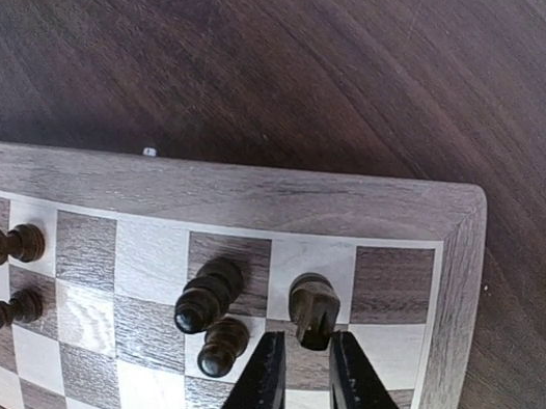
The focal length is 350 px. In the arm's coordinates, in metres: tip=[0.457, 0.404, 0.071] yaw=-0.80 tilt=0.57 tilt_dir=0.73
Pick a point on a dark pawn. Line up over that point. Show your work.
Dark pawn: pixel (226, 338)
Where the gripper would land: (307, 348)
Gap right in the picture ≈ -0.026 m
Gap up in the picture ≈ -0.003 m
Picture right, in the arm's axes = (cos(yaw), sin(yaw)) = (cos(-0.80), sin(-0.80)) = (0.697, -0.717)
Picture up, in the arm's axes = (-sin(yaw), cos(yaw)) = (0.717, 0.697)
Move = gap right × picture right + gap up × picture up = -0.026 × (0.697, -0.717) + (-0.003) × (0.717, 0.697) = (-0.020, 0.017) m
Target = tip + move = (0.457, 0.404) + (-0.020, 0.017) = (0.437, 0.421) m
Length of the move = √((-0.020)² + 0.017²) = 0.026 m
Already lined up (within 0.02 m)? 0.026 ≥ 0.02, so no
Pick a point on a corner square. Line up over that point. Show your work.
Corner square: pixel (392, 276)
Where the gripper would land: (307, 348)
Gap right in the picture ≈ 0.033 m
Gap up in the picture ≈ 0.015 m
Picture right, in the arm's axes = (cos(yaw), sin(yaw)) = (cos(-0.80), sin(-0.80)) = (0.697, -0.717)
Picture up, in the arm's axes = (-sin(yaw), cos(yaw)) = (0.717, 0.697)
Move = gap right × picture right + gap up × picture up = 0.033 × (0.697, -0.717) + 0.015 × (0.717, 0.697) = (0.034, -0.013) m
Target = tip + move = (0.457, 0.404) + (0.034, -0.013) = (0.491, 0.391) m
Length of the move = √(0.034² + (-0.013)²) = 0.036 m
Already lined up (within 0.02 m)? 0.036 ≥ 0.02, so no
